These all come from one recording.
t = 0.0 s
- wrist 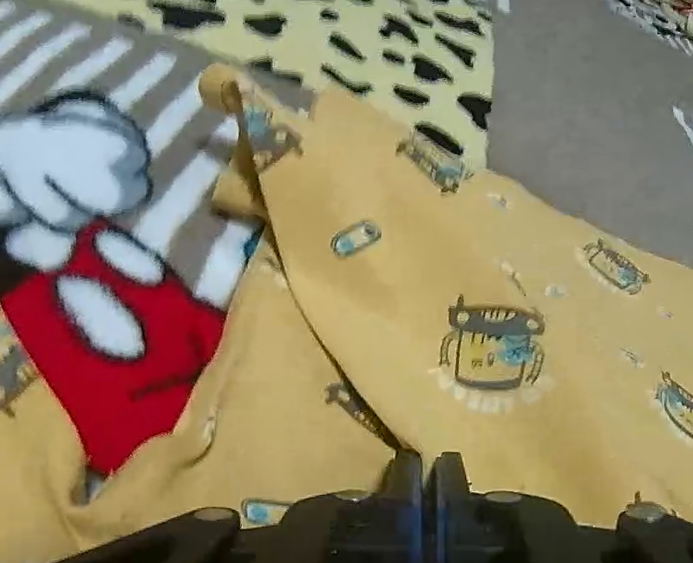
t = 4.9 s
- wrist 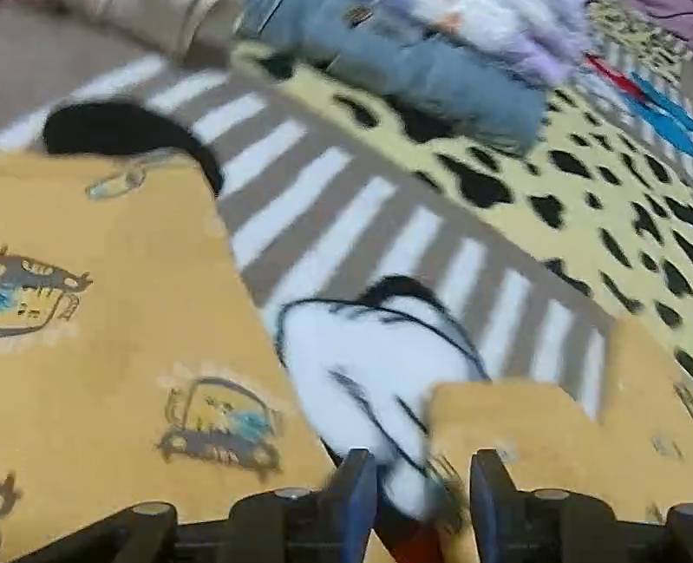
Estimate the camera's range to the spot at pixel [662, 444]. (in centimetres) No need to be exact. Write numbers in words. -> Twenty-four centimetres.
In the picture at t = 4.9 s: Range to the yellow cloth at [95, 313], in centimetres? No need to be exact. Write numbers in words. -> Seventeen centimetres.
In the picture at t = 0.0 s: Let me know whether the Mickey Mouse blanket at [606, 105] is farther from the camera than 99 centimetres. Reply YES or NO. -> NO.
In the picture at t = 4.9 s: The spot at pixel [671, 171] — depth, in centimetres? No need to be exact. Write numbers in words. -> Forty-eight centimetres.
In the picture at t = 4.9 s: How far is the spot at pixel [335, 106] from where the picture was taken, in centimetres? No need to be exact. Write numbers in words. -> Thirty-two centimetres.
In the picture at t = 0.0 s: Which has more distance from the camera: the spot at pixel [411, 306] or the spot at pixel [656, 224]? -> The spot at pixel [656, 224].
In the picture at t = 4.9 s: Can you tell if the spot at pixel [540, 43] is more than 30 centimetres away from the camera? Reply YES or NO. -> YES.
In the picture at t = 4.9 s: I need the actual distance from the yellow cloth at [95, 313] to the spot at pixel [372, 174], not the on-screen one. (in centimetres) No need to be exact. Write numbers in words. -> Fifteen centimetres.
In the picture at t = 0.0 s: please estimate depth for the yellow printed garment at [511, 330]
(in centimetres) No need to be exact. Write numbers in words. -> Twenty-two centimetres.
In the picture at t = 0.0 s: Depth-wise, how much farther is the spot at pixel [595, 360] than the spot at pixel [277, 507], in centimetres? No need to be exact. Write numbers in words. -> Seven centimetres.
